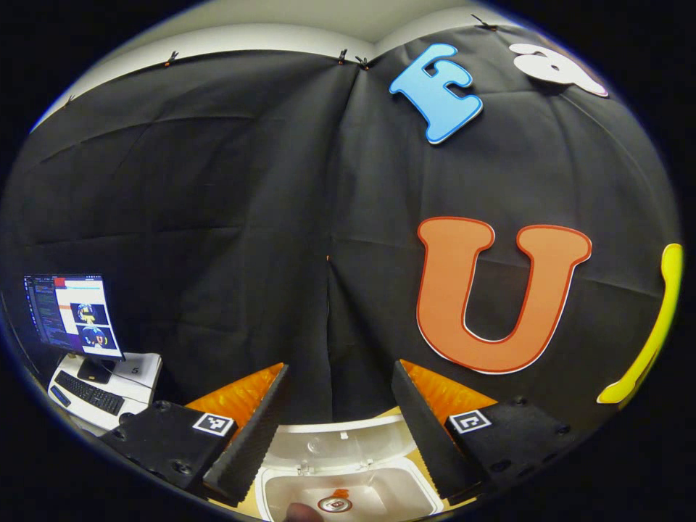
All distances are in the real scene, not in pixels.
Going straight from the spot at pixel 401,384 to the spot at pixel 511,349 covers 292 millimeters.
In terms of distance to the camera, between the spot at pixel 401,384 and the spot at pixel 348,162 the larger belongs to the spot at pixel 348,162.
From the lens, the spot at pixel 391,347 is about 484 millimeters away.
The camera is separated from the spot at pixel 302,210 by 571 millimeters.
Seen from the camera, the spot at pixel 180,303 lies at a depth of 552 millimeters.
